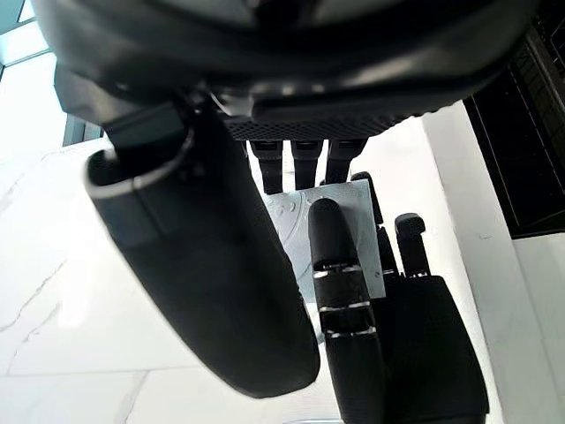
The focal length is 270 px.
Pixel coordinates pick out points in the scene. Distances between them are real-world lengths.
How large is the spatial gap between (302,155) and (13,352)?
2.363 ft

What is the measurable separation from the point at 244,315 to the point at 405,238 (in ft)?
0.539

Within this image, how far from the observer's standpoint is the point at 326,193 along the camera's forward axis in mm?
139

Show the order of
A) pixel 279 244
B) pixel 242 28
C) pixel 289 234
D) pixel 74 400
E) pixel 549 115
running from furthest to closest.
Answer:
pixel 74 400 → pixel 549 115 → pixel 289 234 → pixel 279 244 → pixel 242 28

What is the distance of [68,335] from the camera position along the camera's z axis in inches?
19.68

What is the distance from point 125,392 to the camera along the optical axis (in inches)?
17.94

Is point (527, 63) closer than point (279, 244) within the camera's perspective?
No

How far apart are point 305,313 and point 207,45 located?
7.3cm

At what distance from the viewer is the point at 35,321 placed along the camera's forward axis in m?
0.519

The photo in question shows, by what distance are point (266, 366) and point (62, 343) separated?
2.049 feet

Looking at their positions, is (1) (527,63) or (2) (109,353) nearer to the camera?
(1) (527,63)

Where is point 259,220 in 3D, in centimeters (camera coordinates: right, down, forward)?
(-0.6, 0.1, 6.2)

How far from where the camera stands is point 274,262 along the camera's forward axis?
66 millimetres

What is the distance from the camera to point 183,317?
0.062 m

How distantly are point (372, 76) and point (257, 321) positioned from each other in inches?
2.31

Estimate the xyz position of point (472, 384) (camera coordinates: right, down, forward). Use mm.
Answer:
(94, 85, 134)

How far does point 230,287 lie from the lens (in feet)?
0.196

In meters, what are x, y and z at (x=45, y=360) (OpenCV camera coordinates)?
(-0.449, 0.266, 0.490)

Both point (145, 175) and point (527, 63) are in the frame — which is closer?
point (145, 175)

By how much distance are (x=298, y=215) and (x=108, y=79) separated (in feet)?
0.324

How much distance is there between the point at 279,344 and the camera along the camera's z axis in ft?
0.236

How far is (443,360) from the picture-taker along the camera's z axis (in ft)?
0.463

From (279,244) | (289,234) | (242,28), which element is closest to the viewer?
(242,28)
